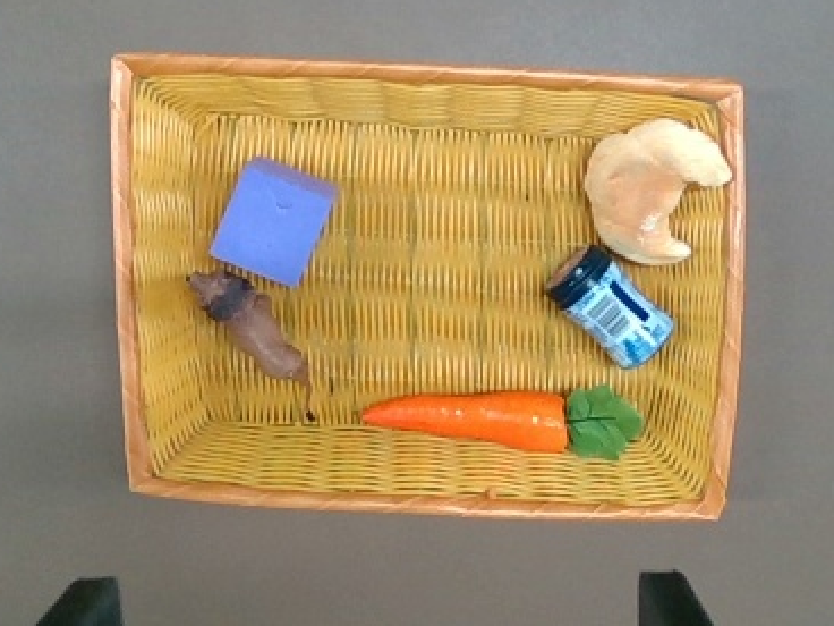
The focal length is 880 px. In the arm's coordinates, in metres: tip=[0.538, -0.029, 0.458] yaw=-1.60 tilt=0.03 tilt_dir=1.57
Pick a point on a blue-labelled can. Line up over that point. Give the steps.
Blue-labelled can: at (597, 295)
Going straight down, the gripper lands at: (437, 277)
Offset right in the picture ≈ 0.103 m
Offset up in the picture ≈ -0.009 m
Picture right, in the arm's axes = (cos(yaw), sin(yaw)) = (cos(-1.60), sin(-1.60)) = (-0.029, -1.000)
Picture up, in the arm's axes = (-sin(yaw), cos(yaw)) = (1.000, -0.029)
Move = offset right × picture right + offset up × picture up = 0.103 × (-0.029, -1.000) + (-0.009) × (1.000, -0.029) = (-0.012, -0.103) m
New position = tip + move = (0.538, -0.029) + (-0.012, -0.103) = (0.526, -0.132) m
Distance to move = √((-0.012)² + (-0.103)²) = 0.104 m
Lined up already (within 0.02 m)? 0.104 ≥ 0.02, so no
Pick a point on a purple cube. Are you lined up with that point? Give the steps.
Purple cube: at (279, 207)
Going straight down, the gripper lands at: (437, 277)
Offset right in the picture ≈ -0.096 m
Offset up in the picture ≈ 0.052 m
Picture right, in the arm's axes = (cos(yaw), sin(yaw)) = (cos(-1.60), sin(-1.60)) = (-0.029, -1.000)
Picture up, in the arm's axes = (-sin(yaw), cos(yaw)) = (1.000, -0.029)
Move = offset right × picture right + offset up × picture up = -0.096 × (-0.029, -1.000) + 0.052 × (1.000, -0.029) = (0.055, 0.094) m
New position = tip + move = (0.538, -0.029) + (0.055, 0.094) = (0.593, 0.065) m
Distance to move = √(0.055² + 0.094²) = 0.109 m
Lined up (within 0.02 m)? 0.109 ≥ 0.02, so no
